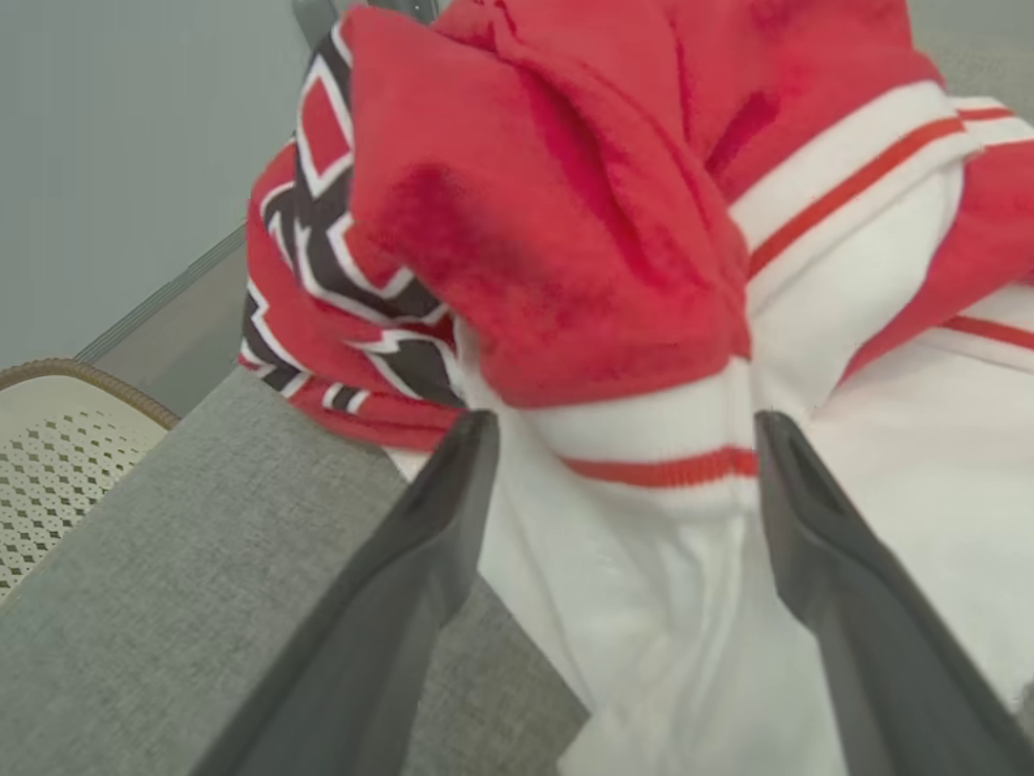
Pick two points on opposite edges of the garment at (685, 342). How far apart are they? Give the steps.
True span ≈ 15.1 cm
Endpoints: (348, 15), (1030, 677)
Span in pixels = √((1030 − 348)² + (677 − 15)²) = 950 px
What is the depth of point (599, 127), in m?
0.08
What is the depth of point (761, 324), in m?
0.11
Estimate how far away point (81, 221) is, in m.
0.51
